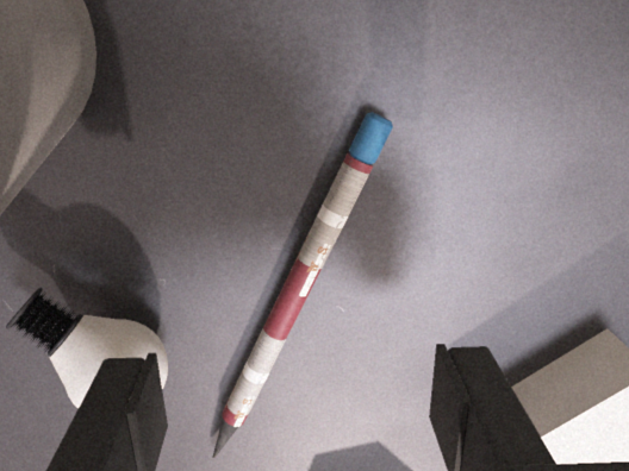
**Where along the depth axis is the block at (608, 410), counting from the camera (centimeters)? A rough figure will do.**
15

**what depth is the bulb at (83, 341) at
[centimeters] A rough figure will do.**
14

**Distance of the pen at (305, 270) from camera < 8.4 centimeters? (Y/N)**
N.

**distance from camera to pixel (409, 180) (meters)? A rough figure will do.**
0.15

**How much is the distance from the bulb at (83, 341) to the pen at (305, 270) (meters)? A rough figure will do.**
0.06

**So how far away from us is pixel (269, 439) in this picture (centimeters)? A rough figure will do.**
18

